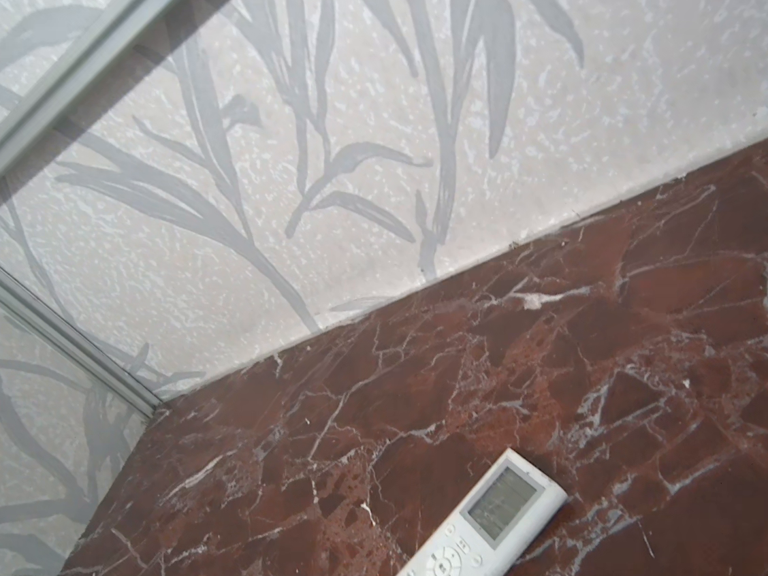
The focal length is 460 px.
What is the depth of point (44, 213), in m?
0.64
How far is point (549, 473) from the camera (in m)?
0.33
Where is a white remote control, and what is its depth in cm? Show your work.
Position in the image: (513, 502)
Edges: (448, 517), (508, 569)
Size in pixels = √((508 − 448)² + (569 − 517)²) = 79 px
Actual size ≈ 5.1 cm
Distance from the camera = focal length × actual size / size in pixels = 460 × 5.1 / 79 = 29.7 cm
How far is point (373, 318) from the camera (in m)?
0.61
